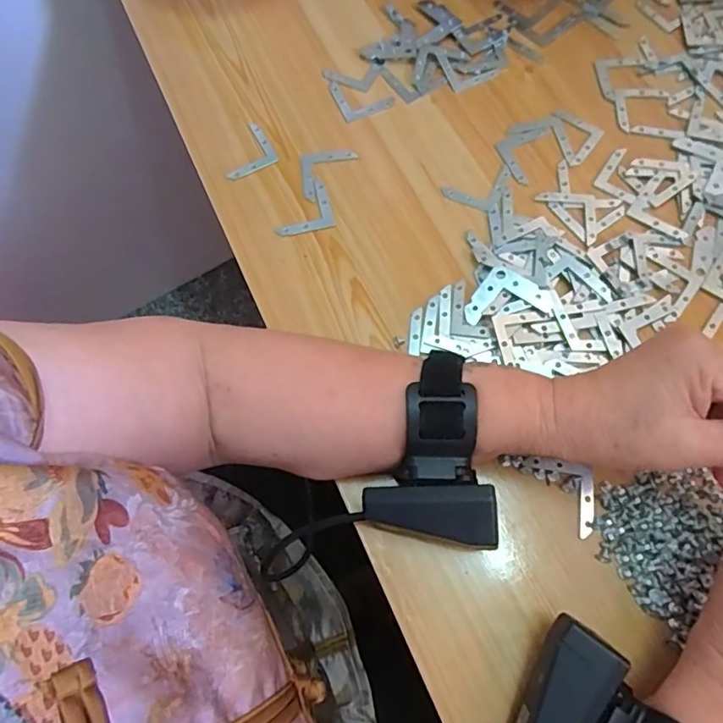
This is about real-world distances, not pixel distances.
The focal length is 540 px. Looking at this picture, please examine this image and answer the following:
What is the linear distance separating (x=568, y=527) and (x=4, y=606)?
0.891 feet

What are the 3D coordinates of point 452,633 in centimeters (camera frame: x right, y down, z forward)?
(5.0, 14.9, 29.3)

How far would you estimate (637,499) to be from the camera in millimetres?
311

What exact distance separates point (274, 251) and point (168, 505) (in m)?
0.220

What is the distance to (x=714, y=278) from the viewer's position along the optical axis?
1.197ft

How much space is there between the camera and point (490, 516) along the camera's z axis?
0.888ft

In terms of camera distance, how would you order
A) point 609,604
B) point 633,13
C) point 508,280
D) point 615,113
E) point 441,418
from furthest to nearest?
point 633,13
point 615,113
point 508,280
point 609,604
point 441,418

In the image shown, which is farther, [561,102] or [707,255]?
[561,102]

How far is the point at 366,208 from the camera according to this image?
398 mm

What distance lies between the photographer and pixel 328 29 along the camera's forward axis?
473 millimetres

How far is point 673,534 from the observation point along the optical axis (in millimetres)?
303

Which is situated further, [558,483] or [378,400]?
[558,483]

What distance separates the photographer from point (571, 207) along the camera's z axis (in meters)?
0.391

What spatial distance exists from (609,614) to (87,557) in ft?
0.870

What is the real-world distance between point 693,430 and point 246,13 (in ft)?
1.604

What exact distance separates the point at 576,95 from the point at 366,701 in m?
0.531

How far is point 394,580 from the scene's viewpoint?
0.995 feet

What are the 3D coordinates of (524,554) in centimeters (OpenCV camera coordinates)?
(9.2, 10.9, 30.5)

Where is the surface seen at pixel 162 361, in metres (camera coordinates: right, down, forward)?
(-0.100, 0.000, 0.269)

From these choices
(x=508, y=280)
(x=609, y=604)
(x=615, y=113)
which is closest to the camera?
(x=609, y=604)

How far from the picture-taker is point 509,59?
453 mm

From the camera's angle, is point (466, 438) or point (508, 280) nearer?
point (466, 438)

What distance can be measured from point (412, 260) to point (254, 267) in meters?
0.112
